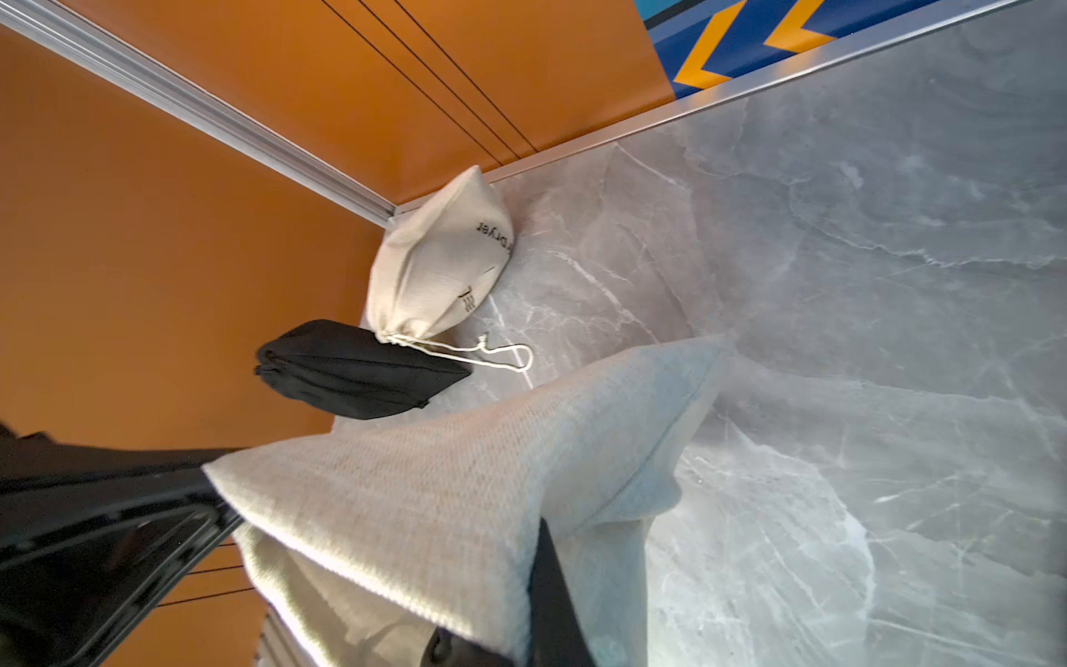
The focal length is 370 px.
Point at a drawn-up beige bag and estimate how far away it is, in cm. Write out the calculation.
Position in the image: (439, 260)
Edge pixels: (368, 288), (505, 267)
Span in the image = sqrt((505 - 368)^2 + (288 - 267)^2) = 139 px
Real span: about 16.4 cm
Distance from the camera = focal length * real span / span in the image = 370 * 16.4 / 139 = 43.7 cm
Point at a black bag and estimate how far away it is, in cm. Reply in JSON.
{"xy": [357, 370], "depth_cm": 42.2}
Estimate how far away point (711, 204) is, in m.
0.344
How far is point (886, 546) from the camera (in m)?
0.221
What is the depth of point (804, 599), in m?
0.237
